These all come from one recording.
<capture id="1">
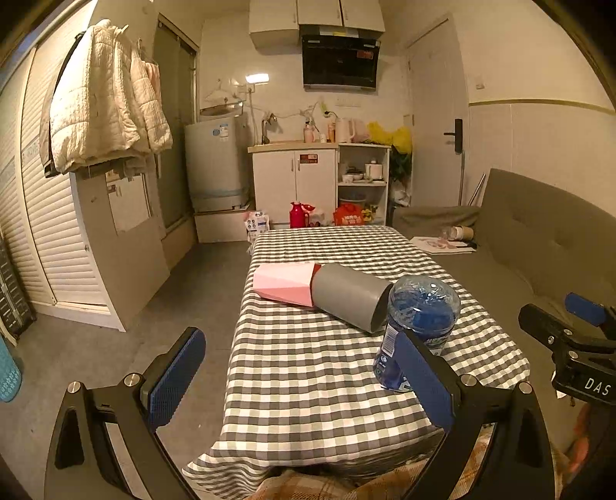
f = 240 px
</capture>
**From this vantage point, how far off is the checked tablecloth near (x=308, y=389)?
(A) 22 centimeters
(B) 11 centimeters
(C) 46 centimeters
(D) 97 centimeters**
A

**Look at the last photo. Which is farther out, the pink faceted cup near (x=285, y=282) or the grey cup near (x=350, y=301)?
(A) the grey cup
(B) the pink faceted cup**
B

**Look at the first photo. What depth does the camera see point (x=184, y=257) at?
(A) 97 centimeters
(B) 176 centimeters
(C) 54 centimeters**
B

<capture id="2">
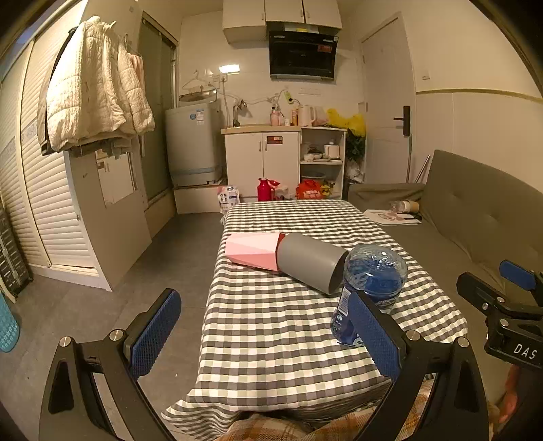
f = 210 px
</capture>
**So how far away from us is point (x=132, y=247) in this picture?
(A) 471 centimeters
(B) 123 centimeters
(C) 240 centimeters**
B

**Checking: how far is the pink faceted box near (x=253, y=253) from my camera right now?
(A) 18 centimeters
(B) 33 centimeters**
B

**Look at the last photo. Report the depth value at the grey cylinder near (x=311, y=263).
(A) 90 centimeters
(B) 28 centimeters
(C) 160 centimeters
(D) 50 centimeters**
B

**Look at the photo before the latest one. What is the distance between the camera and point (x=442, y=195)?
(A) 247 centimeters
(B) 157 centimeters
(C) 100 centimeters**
B

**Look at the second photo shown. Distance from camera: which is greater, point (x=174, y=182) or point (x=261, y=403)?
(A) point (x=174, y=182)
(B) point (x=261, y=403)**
A

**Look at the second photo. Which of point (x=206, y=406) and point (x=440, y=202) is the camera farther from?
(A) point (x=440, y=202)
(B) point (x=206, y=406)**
A

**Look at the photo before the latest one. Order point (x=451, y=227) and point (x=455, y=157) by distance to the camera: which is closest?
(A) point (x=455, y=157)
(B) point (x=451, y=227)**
B

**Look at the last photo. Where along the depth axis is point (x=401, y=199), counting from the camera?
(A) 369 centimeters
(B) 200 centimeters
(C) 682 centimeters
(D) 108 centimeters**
D

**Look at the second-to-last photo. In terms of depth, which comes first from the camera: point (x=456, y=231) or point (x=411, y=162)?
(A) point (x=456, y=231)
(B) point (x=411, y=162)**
A

